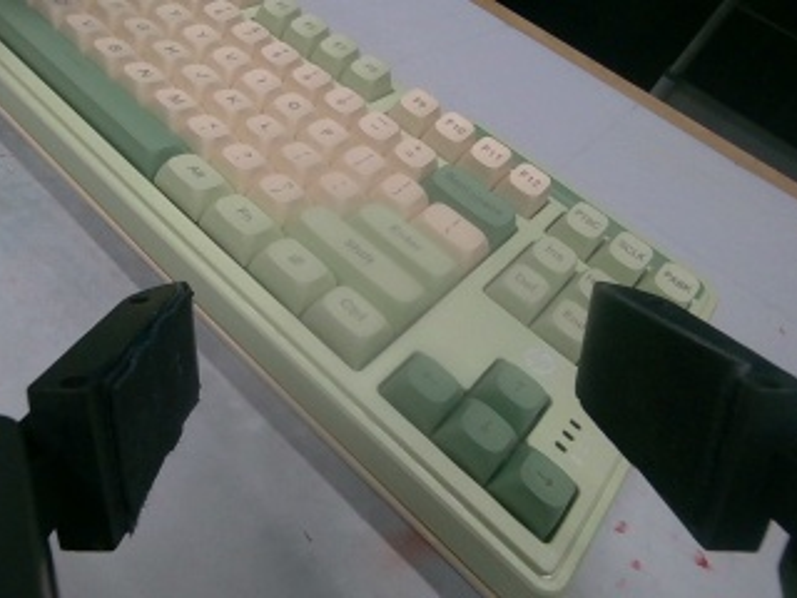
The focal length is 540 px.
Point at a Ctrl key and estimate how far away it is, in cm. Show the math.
Location: (344, 320)
Opposite edges: (321, 296), (377, 352)
Span in the image = sqrt((377 - 321)^2 + (352 - 296)^2) = 79 px
Actual span ≈ 2.3 cm
Distance = focal length * actual span / span in the image = 540 * 2.3 / 79 = 15.7 cm
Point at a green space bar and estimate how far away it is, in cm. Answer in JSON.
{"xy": [128, 125], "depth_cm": 18.3}
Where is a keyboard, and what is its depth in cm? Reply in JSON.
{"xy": [392, 255], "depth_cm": 17.8}
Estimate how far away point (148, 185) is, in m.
0.177
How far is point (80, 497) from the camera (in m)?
0.067
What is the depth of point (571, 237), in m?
0.203
